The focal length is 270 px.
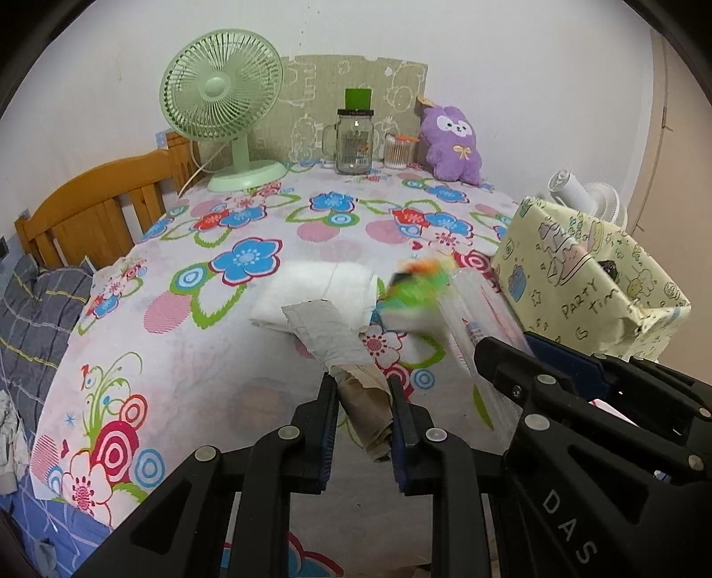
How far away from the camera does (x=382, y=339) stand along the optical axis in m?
0.210

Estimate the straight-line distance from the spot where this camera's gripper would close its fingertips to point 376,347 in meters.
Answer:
0.075

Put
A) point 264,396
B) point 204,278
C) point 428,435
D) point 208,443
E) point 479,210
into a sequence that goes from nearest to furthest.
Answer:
point 428,435 < point 208,443 < point 264,396 < point 204,278 < point 479,210

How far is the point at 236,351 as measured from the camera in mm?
194

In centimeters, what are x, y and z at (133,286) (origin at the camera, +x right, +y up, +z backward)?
(-26.7, 2.8, -24.3)

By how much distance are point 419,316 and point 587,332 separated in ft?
0.431

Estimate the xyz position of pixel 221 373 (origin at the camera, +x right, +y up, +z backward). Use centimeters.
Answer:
(-10.1, -4.6, -17.9)

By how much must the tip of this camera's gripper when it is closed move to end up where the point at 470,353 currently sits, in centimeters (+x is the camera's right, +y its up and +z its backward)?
(5.8, 1.3, -0.2)

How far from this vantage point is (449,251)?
0.309 metres

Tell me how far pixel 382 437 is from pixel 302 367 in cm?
10.2

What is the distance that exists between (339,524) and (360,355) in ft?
0.312

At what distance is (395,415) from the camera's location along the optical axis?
0.303 ft

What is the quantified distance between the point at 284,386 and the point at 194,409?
0.068 meters

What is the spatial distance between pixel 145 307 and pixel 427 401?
0.280 metres

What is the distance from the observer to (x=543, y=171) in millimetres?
659

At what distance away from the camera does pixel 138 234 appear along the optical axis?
0.603 metres

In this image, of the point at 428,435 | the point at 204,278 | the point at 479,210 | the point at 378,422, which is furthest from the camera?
the point at 479,210

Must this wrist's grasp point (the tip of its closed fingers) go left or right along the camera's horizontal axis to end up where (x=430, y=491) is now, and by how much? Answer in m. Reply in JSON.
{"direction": "right", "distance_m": 0.020}

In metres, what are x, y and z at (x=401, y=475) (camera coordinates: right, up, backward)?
(0.012, -0.047, -0.068)

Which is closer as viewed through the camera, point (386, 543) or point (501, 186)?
point (386, 543)

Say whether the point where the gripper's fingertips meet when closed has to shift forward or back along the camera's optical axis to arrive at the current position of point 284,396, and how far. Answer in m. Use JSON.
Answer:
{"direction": "forward", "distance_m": 0.040}

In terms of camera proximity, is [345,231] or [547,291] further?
[345,231]

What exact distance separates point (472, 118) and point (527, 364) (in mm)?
744

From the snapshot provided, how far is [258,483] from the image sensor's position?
0.053m

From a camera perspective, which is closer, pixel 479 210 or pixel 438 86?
pixel 479 210

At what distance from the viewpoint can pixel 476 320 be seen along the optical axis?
12.9 cm

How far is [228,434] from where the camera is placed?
0.147 m
